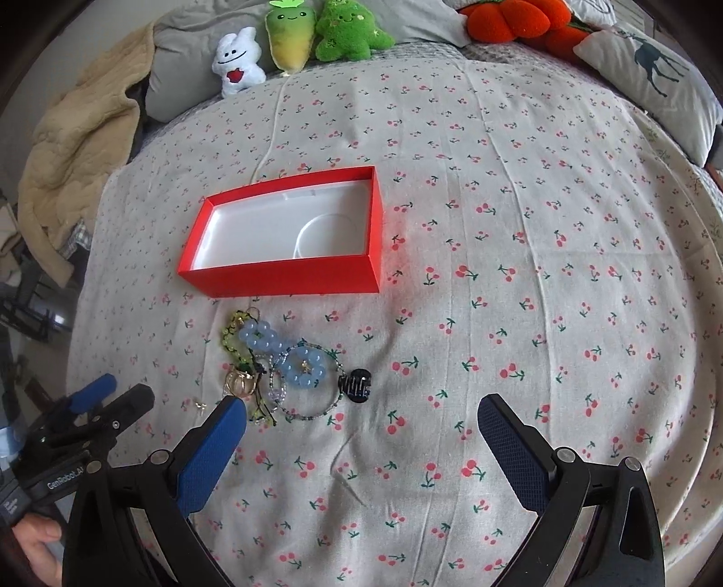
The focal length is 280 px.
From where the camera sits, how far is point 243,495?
178 mm

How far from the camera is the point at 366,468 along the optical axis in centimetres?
17.5

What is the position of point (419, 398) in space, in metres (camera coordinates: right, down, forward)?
(0.040, 0.057, 0.188)

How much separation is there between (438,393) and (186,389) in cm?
23.1

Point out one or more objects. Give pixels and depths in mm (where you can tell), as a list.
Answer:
- cherry-print bedsheet (542, 270): 199 mm
- beige blanket (76, 158)

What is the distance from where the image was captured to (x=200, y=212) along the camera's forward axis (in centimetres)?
23.4

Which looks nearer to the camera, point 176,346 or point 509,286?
point 509,286

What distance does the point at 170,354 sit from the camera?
243 millimetres

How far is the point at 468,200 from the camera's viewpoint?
236 mm

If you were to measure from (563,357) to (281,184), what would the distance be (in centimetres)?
28.2

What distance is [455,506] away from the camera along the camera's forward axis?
14.6cm

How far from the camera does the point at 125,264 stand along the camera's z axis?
1.066 ft

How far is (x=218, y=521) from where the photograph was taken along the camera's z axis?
16.9 cm

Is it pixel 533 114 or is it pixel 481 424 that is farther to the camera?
pixel 533 114

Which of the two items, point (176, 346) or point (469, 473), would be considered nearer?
point (469, 473)

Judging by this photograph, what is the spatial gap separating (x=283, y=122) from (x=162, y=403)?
406 mm

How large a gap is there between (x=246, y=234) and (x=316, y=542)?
265 mm

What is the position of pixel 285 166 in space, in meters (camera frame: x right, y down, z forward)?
(-0.094, -0.183, 0.292)
